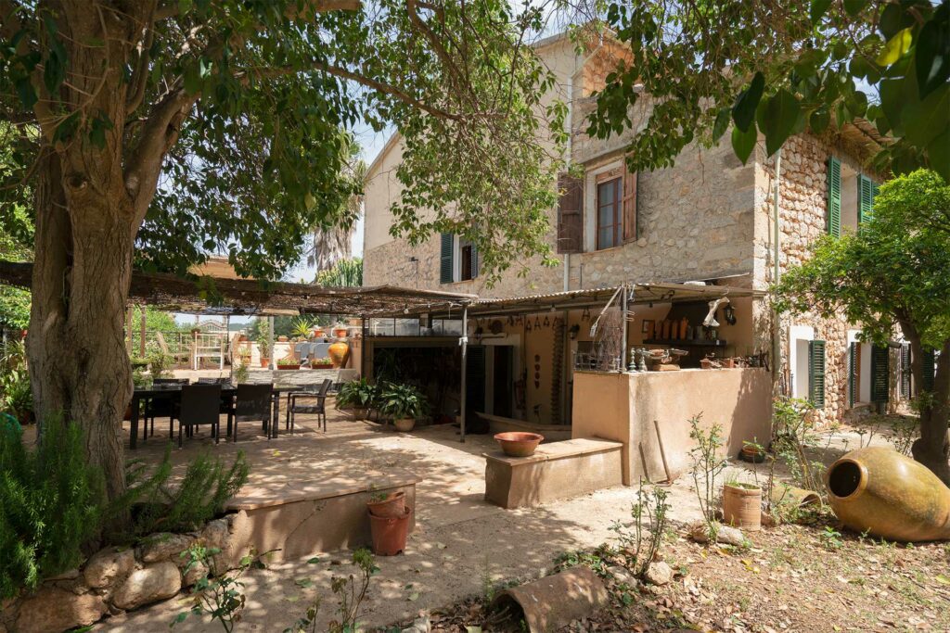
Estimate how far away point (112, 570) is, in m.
3.05
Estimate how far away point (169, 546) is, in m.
3.24
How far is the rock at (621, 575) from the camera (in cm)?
362.6
